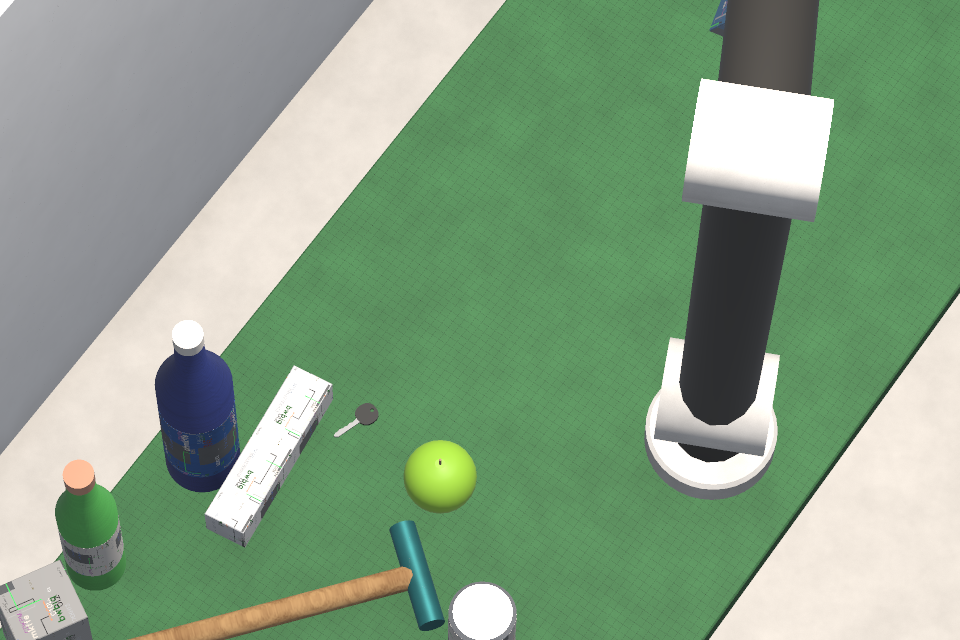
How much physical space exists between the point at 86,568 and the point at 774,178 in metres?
1.01

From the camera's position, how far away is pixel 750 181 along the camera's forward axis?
329.2cm

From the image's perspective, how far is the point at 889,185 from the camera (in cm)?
424.8

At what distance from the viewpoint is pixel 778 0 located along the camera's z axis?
3435 mm

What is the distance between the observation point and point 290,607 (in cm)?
401.4

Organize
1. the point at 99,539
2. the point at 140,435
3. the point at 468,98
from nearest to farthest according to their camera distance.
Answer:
the point at 99,539 < the point at 468,98 < the point at 140,435

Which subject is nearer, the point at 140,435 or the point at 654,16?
the point at 654,16

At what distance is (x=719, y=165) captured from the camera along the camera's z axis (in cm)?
328.9

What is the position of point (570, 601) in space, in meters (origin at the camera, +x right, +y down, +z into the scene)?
(0.090, 0.281, 4.048)

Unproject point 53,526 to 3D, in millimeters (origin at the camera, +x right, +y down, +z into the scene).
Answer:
(-498, 241, 4727)

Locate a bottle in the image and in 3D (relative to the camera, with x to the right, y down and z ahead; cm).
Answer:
(89, 529), at (-37.7, 20.2, 391.1)

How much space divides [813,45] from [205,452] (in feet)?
2.85

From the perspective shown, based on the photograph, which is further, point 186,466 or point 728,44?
point 186,466

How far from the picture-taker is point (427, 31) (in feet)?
16.43

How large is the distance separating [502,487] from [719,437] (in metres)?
0.24

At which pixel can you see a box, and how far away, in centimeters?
(269, 456), 406.6 centimeters

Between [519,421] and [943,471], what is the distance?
2.691ft

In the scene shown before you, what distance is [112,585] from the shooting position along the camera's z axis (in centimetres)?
404.8

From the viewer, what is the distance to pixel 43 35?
13.619 feet
